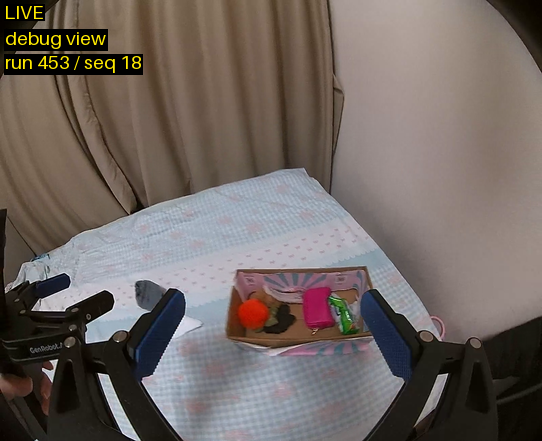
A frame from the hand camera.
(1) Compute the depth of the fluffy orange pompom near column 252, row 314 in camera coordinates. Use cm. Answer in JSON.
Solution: {"result_cm": 44}
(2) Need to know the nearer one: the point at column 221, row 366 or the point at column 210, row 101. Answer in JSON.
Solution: {"result": "point at column 221, row 366"}
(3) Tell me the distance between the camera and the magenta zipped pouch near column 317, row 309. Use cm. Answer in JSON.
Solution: {"result_cm": 46}
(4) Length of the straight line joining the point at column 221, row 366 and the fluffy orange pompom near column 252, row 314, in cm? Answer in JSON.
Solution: {"result_cm": 16}
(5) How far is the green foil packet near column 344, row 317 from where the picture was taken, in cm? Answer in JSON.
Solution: {"result_cm": 42}
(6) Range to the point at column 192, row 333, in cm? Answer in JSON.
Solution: {"result_cm": 47}
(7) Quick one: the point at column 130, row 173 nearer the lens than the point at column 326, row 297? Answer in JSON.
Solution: {"result": false}
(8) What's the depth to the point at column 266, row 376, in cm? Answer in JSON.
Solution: {"result_cm": 39}
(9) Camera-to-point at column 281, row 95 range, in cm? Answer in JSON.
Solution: {"result_cm": 82}
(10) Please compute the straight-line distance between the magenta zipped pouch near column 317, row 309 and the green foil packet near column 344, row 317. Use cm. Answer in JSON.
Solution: {"result_cm": 7}
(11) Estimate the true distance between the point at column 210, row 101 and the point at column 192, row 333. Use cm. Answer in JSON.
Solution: {"result_cm": 86}
